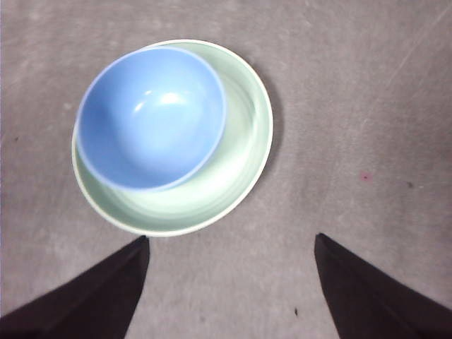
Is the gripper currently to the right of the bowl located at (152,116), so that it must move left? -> Yes
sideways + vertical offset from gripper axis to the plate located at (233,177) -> The sideways and vertical offset from the gripper's axis to the plate located at (233,177) is 0.1 centimetres to the right and 4.8 centimetres down.
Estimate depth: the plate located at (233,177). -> Measured from the camera, the plate is 30.9 centimetres away.
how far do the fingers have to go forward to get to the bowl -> Along the tool axis, the bowl sits beyond the tool tip by 23.9 centimetres.
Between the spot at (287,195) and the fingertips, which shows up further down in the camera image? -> The fingertips are further down in the camera image.
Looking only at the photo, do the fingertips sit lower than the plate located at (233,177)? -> Yes.
